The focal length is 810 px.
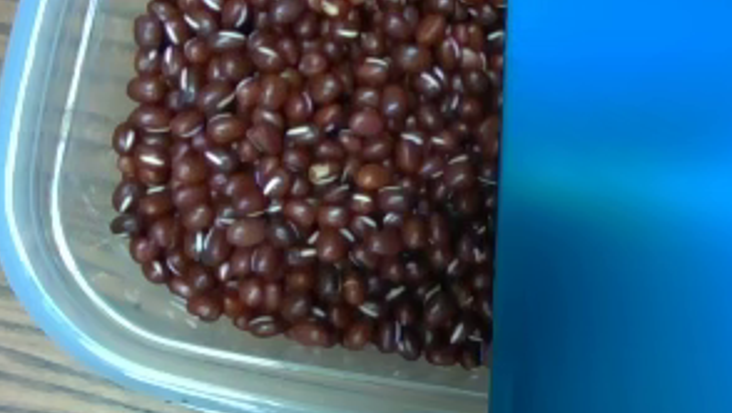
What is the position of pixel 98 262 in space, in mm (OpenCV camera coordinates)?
(-51, 11, 170)

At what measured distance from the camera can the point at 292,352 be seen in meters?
0.171

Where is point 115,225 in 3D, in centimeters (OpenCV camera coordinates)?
(-5.1, 0.4, 18.1)

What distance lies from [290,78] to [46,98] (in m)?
0.045

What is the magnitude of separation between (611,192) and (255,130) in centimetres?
8.9

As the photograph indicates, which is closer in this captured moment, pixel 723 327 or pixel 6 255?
pixel 723 327

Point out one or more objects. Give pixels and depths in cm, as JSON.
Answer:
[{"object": "beans", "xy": [312, 123], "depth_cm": 17.4}, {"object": "scoop", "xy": [673, 200], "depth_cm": 10.5}]

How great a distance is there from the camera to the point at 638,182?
10.5 cm

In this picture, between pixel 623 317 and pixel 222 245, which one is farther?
pixel 222 245

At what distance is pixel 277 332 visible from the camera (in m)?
0.174

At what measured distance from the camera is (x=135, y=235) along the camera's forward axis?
182mm

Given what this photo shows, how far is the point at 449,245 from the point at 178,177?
0.192 feet

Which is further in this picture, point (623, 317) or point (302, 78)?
point (302, 78)

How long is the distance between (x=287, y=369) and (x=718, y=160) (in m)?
0.091

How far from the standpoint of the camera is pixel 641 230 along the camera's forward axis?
0.106 metres

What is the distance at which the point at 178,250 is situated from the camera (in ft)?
0.594

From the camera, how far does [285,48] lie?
17.6 centimetres

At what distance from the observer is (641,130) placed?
0.106m
